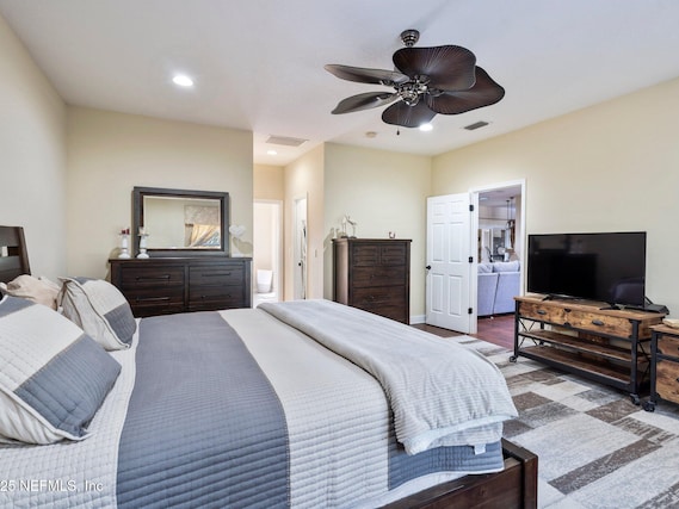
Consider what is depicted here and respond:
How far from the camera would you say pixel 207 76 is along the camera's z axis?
3.18 m

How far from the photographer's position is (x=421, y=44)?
259 centimetres

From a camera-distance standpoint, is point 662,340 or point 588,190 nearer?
point 662,340

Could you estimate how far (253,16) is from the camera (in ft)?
7.66

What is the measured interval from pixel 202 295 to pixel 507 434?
3.28 meters

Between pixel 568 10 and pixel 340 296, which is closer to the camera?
pixel 568 10

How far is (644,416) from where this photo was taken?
256 cm

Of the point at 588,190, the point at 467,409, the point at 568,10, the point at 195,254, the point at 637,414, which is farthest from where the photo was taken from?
the point at 195,254

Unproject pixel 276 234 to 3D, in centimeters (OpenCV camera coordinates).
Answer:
(-122, -39, 710)

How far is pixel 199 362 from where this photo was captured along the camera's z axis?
62.5 inches

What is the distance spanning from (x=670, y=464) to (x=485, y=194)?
7.11 meters

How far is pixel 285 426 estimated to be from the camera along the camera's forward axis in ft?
3.72

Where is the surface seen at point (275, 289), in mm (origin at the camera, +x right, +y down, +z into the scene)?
(-1419, 770, 8124)

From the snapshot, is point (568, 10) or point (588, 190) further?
point (588, 190)

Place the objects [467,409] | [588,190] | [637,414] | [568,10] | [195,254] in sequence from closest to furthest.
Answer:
1. [467,409]
2. [568,10]
3. [637,414]
4. [588,190]
5. [195,254]

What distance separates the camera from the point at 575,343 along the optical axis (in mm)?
3325

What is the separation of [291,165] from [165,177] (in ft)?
8.38

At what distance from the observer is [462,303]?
5165 millimetres

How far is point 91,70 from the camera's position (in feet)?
10.3

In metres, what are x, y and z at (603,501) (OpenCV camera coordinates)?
(1.28, 1.20, 1.71)

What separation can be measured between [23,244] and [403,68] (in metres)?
2.70

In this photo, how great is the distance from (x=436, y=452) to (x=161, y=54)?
10.5ft

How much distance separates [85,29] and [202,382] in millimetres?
2619
